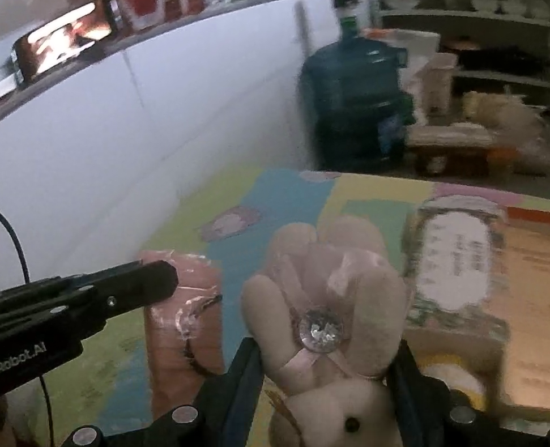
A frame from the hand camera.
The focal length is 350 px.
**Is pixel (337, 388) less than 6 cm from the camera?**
no

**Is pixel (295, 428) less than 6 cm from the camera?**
no

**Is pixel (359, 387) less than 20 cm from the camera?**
yes

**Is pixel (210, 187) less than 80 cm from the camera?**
yes

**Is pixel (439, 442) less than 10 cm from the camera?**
yes

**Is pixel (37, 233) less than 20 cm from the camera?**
no

